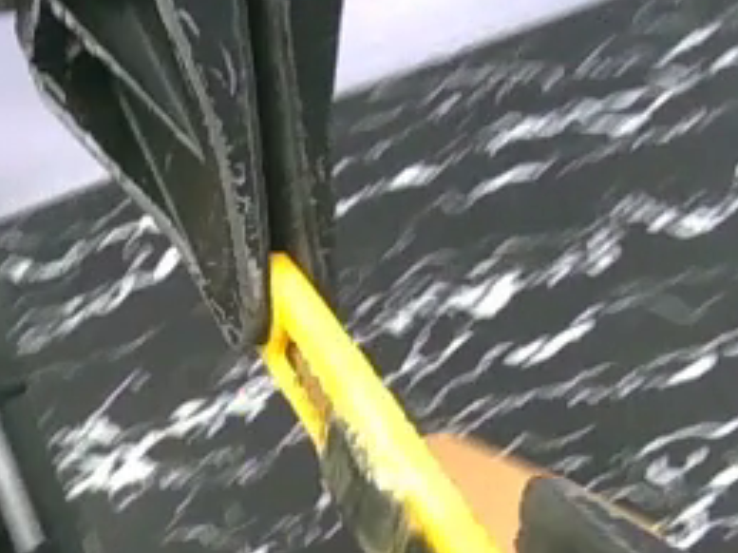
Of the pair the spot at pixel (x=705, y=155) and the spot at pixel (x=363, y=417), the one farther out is the spot at pixel (x=705, y=155).
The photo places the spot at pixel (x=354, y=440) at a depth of 18.7 centimeters.
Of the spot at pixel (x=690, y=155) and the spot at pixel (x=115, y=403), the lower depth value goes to the spot at pixel (x=115, y=403).
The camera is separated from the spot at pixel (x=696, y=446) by 64.1 centimeters.
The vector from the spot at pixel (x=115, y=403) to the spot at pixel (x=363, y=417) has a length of 52.3 centimeters.
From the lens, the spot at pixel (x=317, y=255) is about 21.3 centimeters away.
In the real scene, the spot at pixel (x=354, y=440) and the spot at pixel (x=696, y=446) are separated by 49.6 centimeters, point to point.
